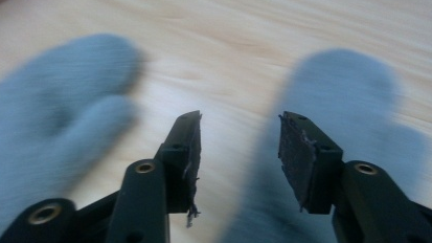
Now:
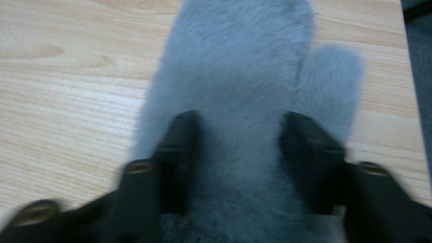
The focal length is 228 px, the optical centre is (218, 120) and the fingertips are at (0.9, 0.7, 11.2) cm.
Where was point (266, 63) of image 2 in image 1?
[356, 129]
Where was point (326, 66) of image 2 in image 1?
[404, 140]
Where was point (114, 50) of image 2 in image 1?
[237, 86]
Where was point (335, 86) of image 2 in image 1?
[408, 157]
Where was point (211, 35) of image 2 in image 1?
[316, 98]
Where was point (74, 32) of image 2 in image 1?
[211, 65]
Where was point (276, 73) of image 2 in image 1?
[364, 138]
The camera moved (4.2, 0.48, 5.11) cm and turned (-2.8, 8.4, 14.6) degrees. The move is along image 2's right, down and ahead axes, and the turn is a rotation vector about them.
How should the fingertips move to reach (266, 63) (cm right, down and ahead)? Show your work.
Same point in image 1: (356, 129)
Lens distortion: small
Corrected for the turn = (356, 129) rotated by (2.8, -8.4, -14.6) degrees = (311, 89)
Shift in x = 311 - 266 = 45 px
Pixels from centre = 311 - 218 = 93 px
Depth = (focal length * move right - pixels from centre * move ahead) / shift = (228 * 4.2 - 93 * 5.11) / 45 = (957.6 - 475.23) / 45 = 482.37 / 45 = 10.7 cm
Right of the camera = (x - centre x) * depth / focal length = (266 - 218) * 10.7 / 228 = 2.3 cm
Down from the camera = (y - centre y) * depth / focal length = (63 - 120) * 10.7 / 228 = -2.7 cm
From the fingertips = (right, down, depth) - fingertips = (2.3, -2.7, 10.7) - (0.9, 0.7, 11.2) = (1.4, -3.4, -0.5) cm
Between the fingers? no
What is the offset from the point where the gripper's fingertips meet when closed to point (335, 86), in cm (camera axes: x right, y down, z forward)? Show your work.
Same point in image 1: (408, 157)
Lens distortion: small, but the point shifts too little to triangulate reliably
Depth by eye ~ 11.4 cm
Right of the camera = (x - centre x) * depth / focal length = (335 - 218) * 11.4 / 228 = 5.8 cm
Down from the camera = (y - centre y) * depth / focal length = (86 - 120) * 11.4 / 228 = -1.7 cm
From the fingertips = (right, down, depth) - fingertips = (5.8, -1.7, 11.4) - (0.9, 0.7, 11.2) = (4.9, -2.4, 0.2) cm
Between the fingers? no
